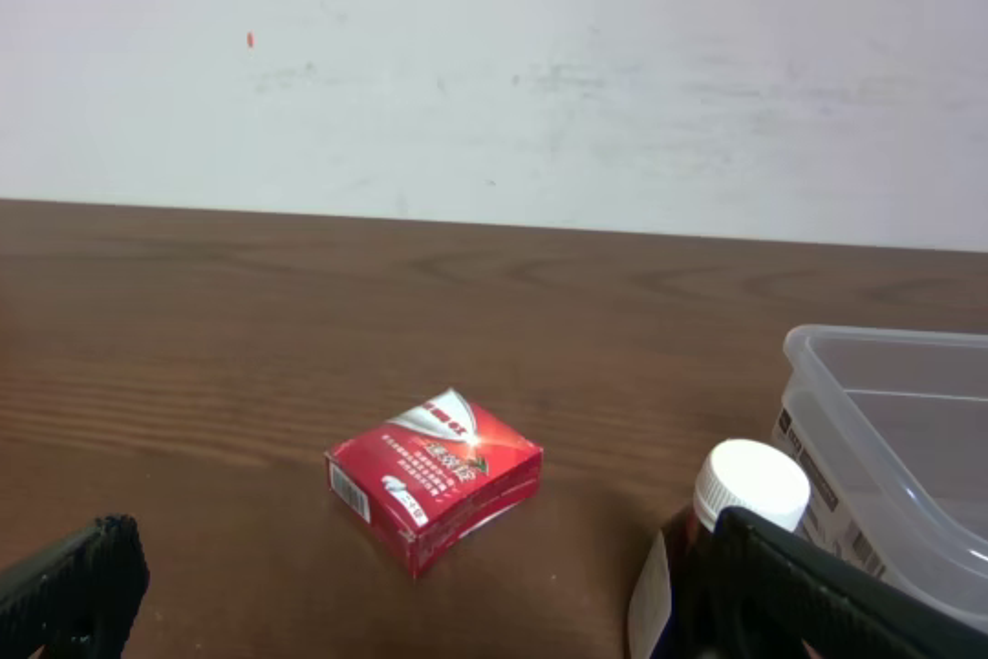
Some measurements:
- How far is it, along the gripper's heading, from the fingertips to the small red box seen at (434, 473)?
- 15.1 cm.
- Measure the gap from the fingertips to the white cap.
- 13.9 cm.
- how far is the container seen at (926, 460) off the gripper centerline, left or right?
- Right 29.4 cm.
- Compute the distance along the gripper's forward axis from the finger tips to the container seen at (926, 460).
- 19.9 cm.
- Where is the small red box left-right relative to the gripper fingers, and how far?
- Right 1.1 cm.
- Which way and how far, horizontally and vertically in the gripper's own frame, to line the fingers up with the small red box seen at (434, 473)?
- Right 1.1 cm and down 11.1 cm.
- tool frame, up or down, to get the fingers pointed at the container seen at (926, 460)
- Down.
